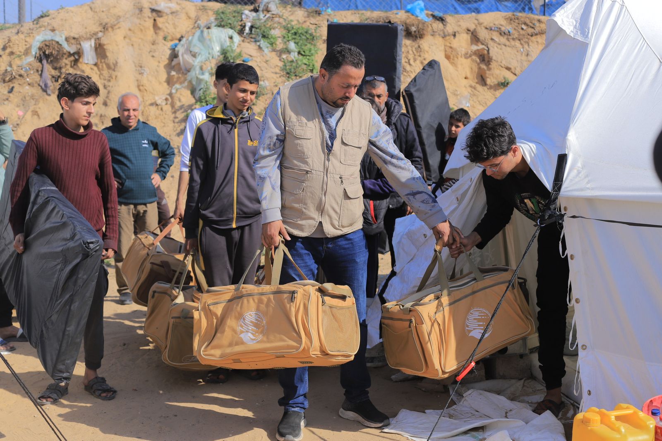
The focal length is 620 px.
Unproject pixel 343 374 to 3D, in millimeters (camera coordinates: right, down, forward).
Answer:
(76, 962, 3869)

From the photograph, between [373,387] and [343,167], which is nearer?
[343,167]

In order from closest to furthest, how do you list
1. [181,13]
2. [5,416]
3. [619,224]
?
1. [619,224]
2. [5,416]
3. [181,13]

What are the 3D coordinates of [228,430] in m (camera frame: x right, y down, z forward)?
(-0.63, 1.29, 3.82)

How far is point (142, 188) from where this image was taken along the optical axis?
6598mm

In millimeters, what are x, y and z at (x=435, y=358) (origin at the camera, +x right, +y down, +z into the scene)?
(585, 774, 3488)

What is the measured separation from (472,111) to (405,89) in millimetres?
7188

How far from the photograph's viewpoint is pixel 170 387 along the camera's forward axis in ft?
15.0

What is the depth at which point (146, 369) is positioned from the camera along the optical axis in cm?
486

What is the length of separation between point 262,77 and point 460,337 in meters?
10.0

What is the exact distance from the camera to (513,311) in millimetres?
3793

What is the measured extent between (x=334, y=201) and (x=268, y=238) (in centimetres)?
44

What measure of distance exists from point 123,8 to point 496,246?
1165 cm

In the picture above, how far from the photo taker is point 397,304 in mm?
3658

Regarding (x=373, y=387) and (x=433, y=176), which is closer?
(x=373, y=387)

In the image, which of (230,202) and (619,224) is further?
(230,202)

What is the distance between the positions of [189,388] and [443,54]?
11150 millimetres

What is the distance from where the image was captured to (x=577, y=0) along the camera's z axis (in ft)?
13.5

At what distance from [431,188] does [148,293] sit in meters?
2.78

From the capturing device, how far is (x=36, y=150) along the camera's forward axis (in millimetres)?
4090

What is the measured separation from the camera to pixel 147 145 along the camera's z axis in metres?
6.63

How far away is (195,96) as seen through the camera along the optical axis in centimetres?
1266

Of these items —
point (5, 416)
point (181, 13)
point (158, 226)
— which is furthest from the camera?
point (181, 13)
